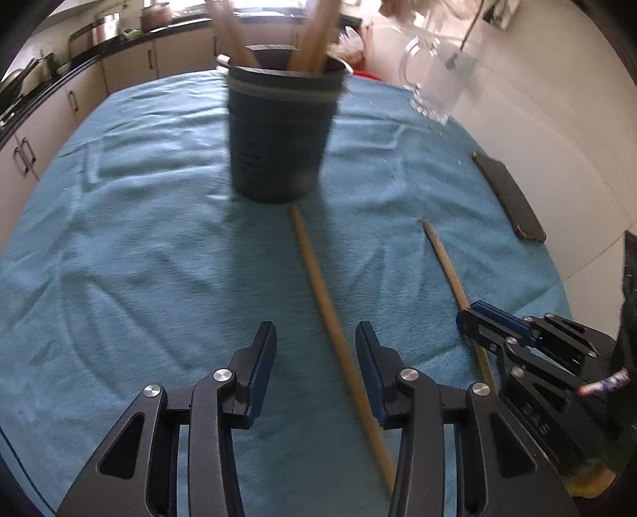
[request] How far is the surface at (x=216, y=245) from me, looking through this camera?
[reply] 153 mm
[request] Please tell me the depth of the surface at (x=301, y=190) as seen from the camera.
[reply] 178 mm
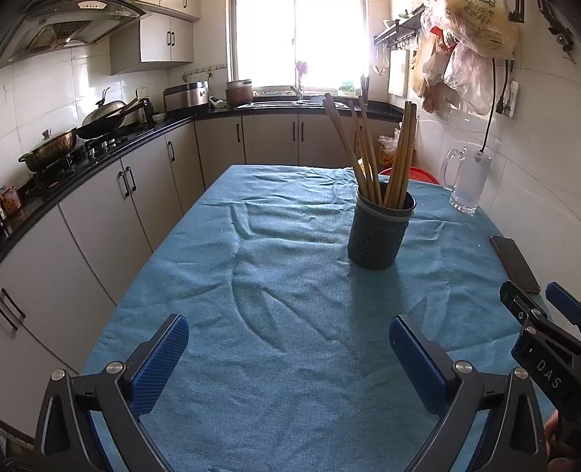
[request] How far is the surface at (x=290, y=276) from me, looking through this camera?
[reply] 310 mm
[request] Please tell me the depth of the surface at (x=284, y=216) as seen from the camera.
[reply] 430 mm
